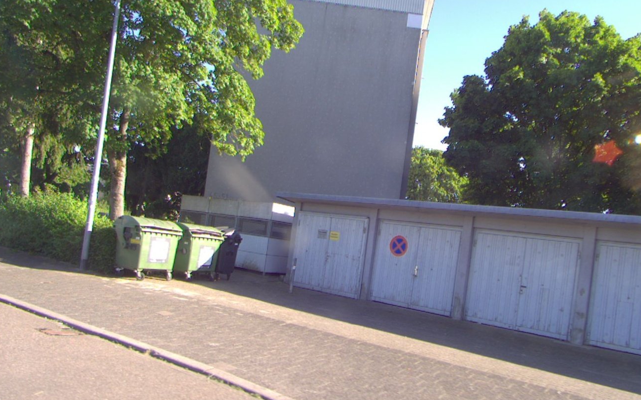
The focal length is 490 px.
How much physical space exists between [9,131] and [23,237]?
7.56 metres

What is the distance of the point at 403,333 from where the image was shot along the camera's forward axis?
9.34 meters

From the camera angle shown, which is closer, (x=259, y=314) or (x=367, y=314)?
(x=259, y=314)

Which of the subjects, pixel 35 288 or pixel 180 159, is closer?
pixel 35 288

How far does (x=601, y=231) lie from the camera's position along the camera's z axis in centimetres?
1038

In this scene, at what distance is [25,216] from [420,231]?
11.0 m

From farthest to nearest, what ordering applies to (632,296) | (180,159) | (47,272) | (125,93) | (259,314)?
(180,159) → (125,93) → (47,272) → (632,296) → (259,314)

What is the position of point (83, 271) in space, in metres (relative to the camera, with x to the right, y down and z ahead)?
(-5.65, 1.68, 12.03)

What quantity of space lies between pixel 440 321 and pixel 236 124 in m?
8.50

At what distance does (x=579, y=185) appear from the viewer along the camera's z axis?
21.8 m

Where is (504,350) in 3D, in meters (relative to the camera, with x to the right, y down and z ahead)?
(3.48, 2.74, 8.84)

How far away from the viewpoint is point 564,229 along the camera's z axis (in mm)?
10842

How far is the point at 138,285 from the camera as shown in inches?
437

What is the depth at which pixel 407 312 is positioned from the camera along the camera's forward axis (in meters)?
12.5

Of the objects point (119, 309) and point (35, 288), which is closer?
point (119, 309)

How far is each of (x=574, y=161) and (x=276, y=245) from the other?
15450 mm

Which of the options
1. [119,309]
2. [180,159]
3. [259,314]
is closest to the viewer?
[119,309]

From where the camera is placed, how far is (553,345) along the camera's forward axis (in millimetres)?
9825

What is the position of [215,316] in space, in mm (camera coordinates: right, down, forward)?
(-1834, 1970, 8551)

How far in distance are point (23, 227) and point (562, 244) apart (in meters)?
14.2

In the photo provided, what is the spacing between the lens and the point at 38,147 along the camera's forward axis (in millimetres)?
21423

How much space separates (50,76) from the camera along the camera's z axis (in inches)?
587

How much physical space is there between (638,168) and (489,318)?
12.0 m
